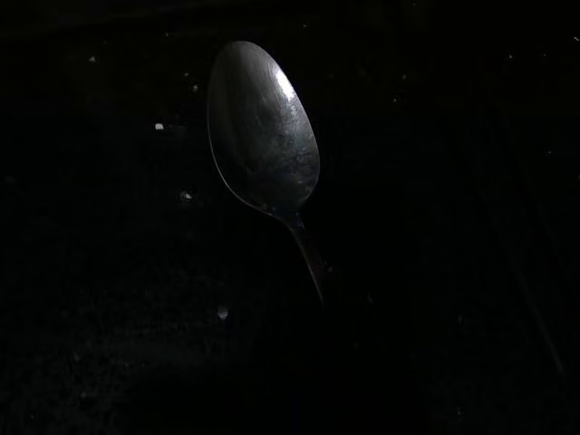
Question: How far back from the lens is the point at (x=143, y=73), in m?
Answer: Looks like 0.16 m.

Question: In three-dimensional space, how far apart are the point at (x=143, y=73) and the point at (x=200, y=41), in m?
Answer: That's roughly 0.03 m.

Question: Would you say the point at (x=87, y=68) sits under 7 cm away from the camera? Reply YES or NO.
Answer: NO.

